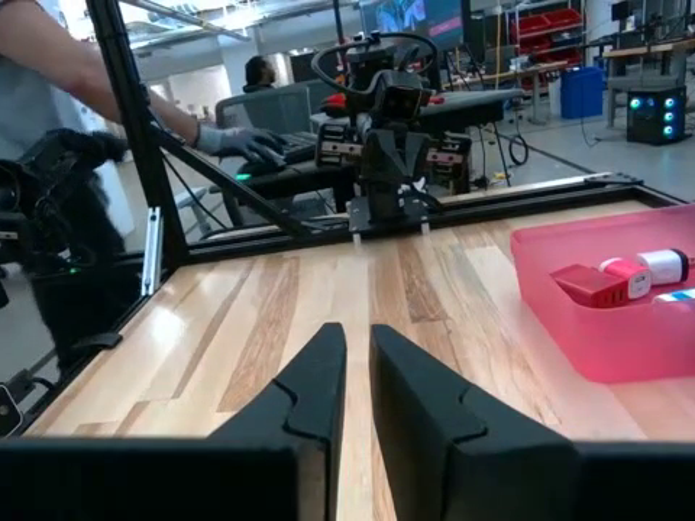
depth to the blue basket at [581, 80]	5.31 m
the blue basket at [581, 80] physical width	0.45 m
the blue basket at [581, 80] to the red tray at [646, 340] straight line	6.12 m
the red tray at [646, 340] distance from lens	0.33 m
